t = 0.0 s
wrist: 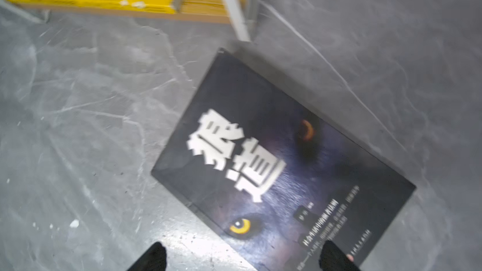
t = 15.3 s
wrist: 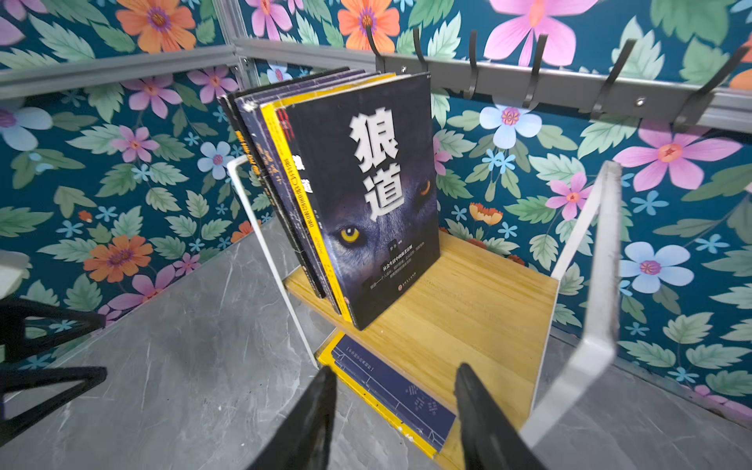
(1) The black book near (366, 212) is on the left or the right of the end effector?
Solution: left
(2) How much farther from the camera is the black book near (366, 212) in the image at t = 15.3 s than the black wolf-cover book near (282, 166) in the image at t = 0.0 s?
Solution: 2.5 inches
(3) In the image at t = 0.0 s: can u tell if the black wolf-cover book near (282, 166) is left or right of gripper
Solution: right
